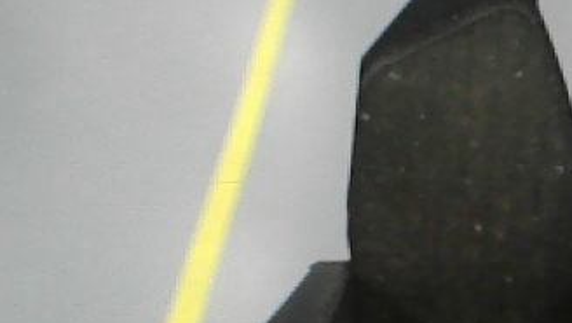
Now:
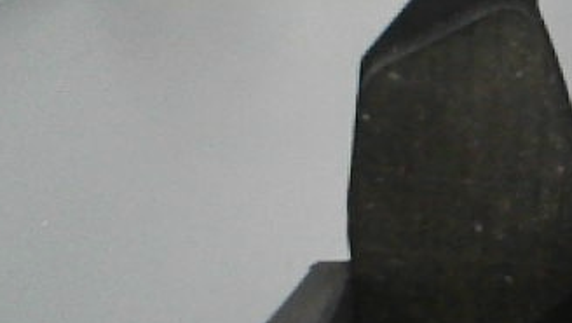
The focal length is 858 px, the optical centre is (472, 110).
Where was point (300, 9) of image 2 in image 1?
[65, 16]
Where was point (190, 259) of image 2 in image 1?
out of view
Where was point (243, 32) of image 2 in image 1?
[6, 45]
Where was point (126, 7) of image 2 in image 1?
out of view
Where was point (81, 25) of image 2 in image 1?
out of view
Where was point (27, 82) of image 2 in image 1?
out of view
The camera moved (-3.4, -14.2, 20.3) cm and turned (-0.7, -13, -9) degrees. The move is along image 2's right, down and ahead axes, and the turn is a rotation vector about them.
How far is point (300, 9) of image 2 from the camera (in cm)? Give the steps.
Same point in image 1: (65, 16)
Lens distortion: small
Corrected for the turn = (65, 16) rotated by (0.7, 13, 9) degrees = (301, -31)
Parallax in y = -31 - 9 = -40 px
Pixels from centre = -31 - 110 = -141 px
Depth = (focal length * move down - pixels from centre * move ahead) / parallax = (858 * (-14.2) - (-141) * 20.3) / (-40) = (-12183.6 - (-2862.3)) / (-40) = -9321.3 / (-40) = 233.0 cm
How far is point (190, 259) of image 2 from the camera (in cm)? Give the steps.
Same point in image 1: out of view, so can't triangulate
Estimated depth: about 157.9 cm
